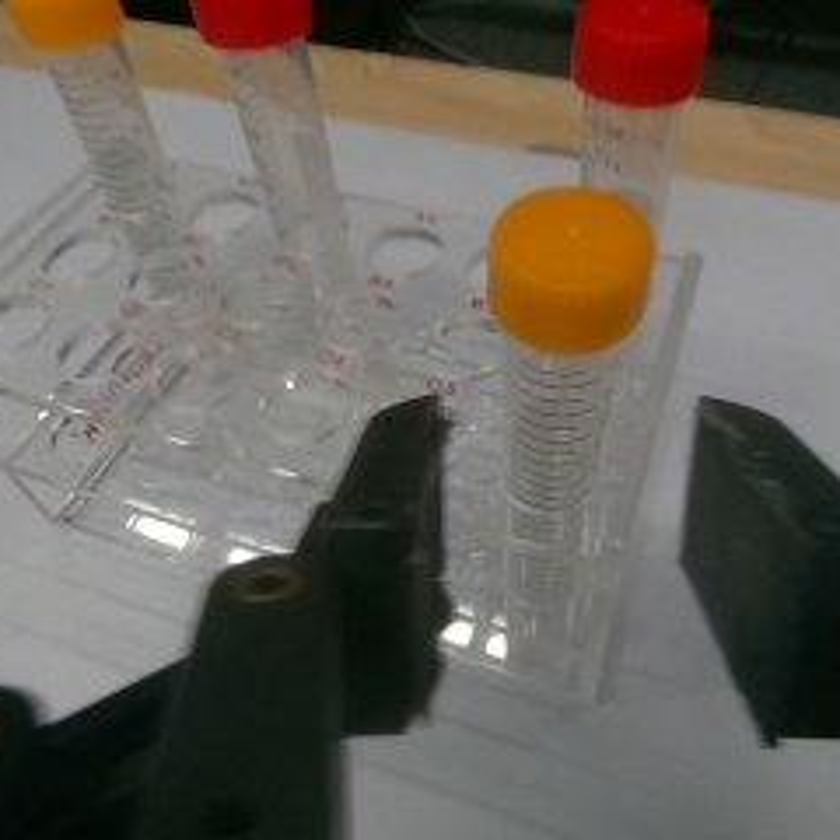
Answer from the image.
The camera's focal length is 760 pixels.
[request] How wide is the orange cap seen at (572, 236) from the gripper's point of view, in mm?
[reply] 19 millimeters
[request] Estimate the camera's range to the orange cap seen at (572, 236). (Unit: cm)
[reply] 9.3 centimeters
